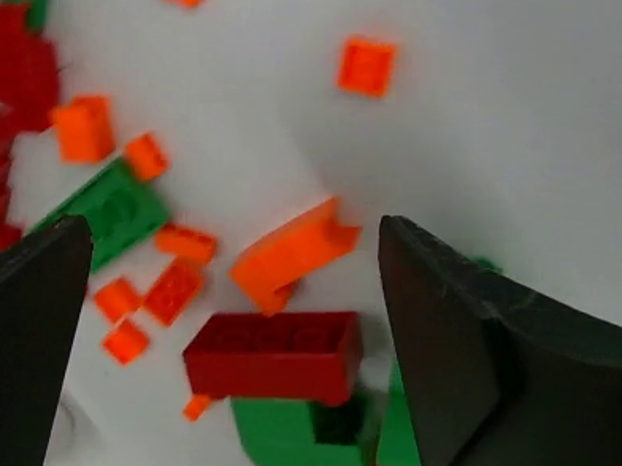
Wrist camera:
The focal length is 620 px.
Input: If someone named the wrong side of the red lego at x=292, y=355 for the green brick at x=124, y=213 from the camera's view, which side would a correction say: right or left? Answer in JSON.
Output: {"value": "left"}
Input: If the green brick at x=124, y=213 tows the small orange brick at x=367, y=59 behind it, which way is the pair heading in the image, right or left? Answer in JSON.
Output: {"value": "left"}
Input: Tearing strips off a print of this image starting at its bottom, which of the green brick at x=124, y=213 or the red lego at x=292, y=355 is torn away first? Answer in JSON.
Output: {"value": "the red lego"}
